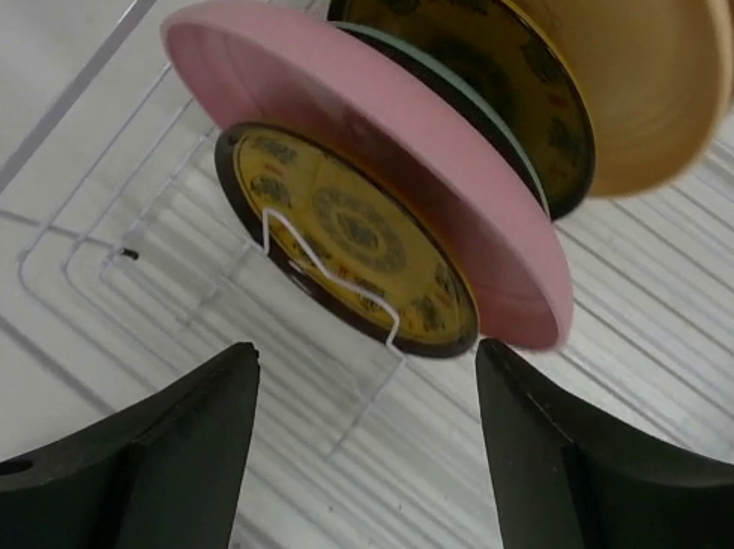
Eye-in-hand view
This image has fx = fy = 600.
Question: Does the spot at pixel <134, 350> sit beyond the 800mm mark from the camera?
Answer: no

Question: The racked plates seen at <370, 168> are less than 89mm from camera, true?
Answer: no

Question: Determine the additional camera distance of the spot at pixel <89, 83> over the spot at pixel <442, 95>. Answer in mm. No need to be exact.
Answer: 166

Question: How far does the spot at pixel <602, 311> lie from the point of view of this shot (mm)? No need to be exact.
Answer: 341

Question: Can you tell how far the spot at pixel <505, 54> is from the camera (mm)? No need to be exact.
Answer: 244

